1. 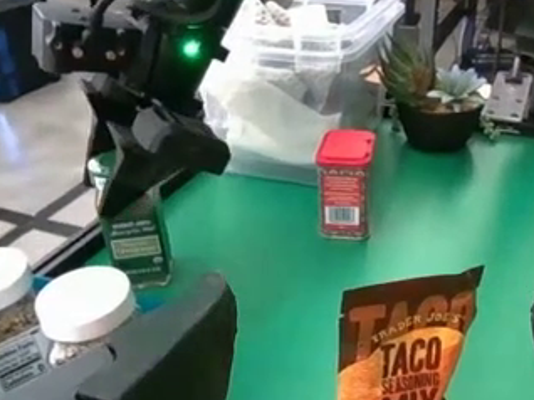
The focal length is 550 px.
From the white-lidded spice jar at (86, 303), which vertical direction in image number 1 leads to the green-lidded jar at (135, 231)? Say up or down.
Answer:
up
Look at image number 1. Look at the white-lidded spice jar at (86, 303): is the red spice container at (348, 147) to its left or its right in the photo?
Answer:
right
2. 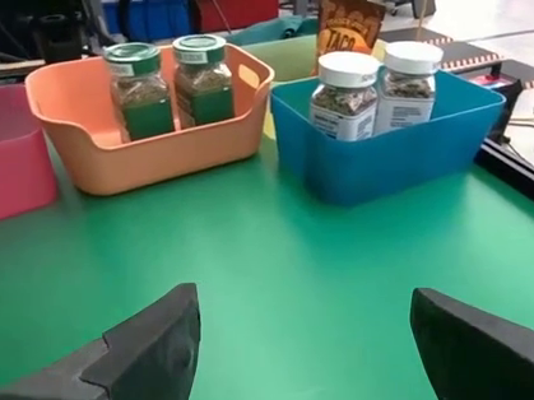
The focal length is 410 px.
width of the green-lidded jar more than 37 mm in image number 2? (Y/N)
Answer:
Y.
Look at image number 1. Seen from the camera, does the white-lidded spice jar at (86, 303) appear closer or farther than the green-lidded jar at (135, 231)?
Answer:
closer
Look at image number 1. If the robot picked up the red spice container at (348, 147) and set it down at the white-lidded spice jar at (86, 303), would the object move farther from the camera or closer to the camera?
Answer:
closer
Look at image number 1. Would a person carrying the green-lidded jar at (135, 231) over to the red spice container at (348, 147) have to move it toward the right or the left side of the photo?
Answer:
right
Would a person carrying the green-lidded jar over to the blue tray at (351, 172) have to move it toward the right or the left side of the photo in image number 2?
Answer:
right
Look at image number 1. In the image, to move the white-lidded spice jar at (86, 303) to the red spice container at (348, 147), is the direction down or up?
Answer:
up
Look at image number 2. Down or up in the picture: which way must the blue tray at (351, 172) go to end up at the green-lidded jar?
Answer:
up
